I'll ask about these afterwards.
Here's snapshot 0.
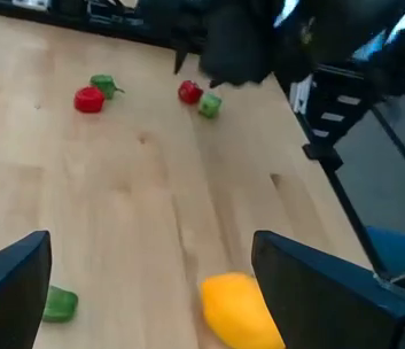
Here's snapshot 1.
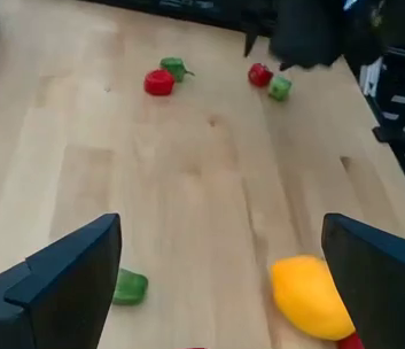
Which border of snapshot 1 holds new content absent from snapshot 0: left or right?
left

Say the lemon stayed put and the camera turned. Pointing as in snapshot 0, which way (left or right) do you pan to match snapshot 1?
left

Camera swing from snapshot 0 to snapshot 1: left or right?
left

